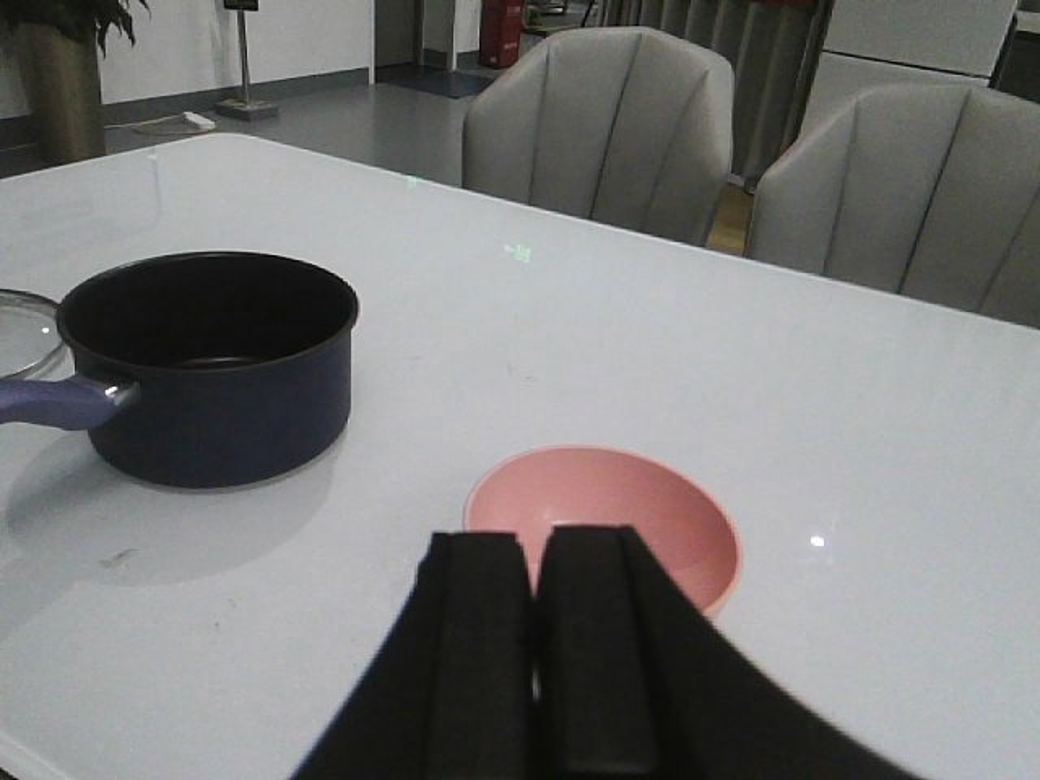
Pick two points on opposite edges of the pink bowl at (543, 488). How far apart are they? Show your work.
Real size ~ 13.5 cm
Edges: (468, 498), (739, 546)
Apparent size = sqrt((739 - 468)**2 + (546 - 498)**2) = 275 px
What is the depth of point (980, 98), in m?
1.199
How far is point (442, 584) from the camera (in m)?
0.097
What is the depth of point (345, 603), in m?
0.407
